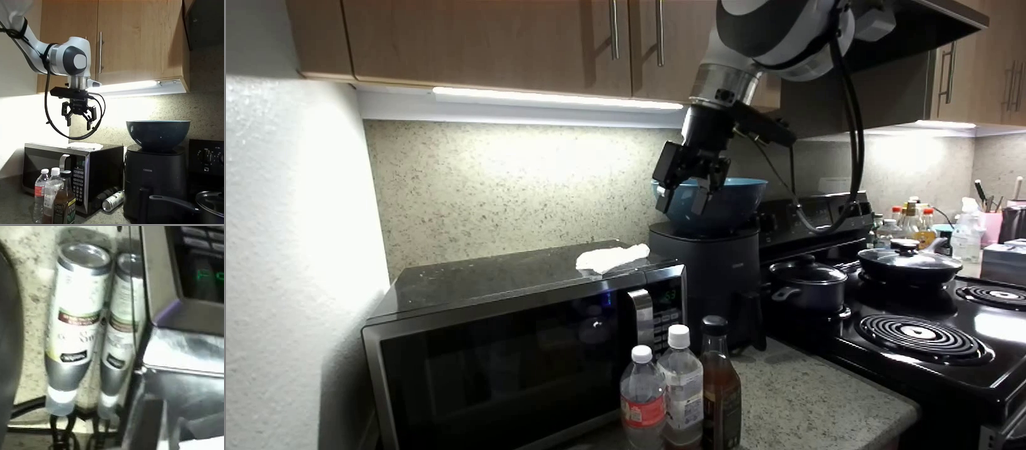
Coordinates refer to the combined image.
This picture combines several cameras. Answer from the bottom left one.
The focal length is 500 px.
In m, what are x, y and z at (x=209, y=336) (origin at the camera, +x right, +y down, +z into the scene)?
(0.050, -0.001, 0.255)

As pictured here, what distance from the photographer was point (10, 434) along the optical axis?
0.683m

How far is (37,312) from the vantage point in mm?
589

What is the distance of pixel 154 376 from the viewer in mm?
270

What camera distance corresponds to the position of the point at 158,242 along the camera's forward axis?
0.320 m

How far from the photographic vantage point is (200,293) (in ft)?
0.906

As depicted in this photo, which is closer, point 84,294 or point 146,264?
point 146,264

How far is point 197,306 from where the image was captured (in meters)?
0.263

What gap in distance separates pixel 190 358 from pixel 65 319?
0.933 ft

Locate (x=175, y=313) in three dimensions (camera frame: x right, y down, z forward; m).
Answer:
(0.033, -0.013, 0.259)

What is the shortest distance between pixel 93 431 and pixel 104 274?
0.230 meters

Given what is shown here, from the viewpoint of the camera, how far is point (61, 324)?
0.538m

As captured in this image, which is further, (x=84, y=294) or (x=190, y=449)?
(x=84, y=294)

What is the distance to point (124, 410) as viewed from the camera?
294 millimetres

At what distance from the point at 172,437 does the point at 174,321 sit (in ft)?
0.268

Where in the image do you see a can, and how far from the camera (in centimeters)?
[72,321], 53.1 centimeters

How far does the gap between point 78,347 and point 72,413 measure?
12.0 cm
